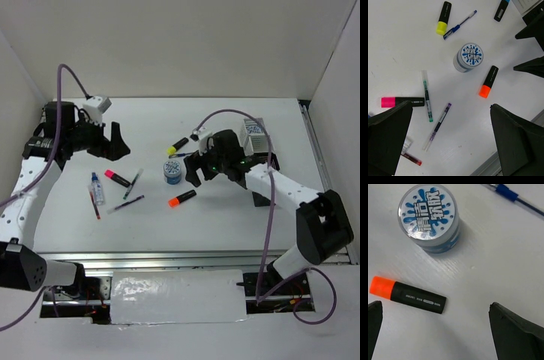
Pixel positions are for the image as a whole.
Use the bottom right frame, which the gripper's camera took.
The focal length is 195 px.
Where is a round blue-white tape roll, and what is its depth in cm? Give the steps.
Position in the image: (428, 213)
Endpoints: (399, 224), (458, 212)
Apparent size = √((458 - 399)² + (224 - 212)²) = 60 px
True size ≈ 6.3 cm
Depth = focal length × true size / apparent size = 195 × 6.3 / 60 = 20.5 cm
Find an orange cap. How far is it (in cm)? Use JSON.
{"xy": [382, 287], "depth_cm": 26.1}
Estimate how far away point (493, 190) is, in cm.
25.7
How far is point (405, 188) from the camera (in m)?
0.276
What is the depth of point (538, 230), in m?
0.252
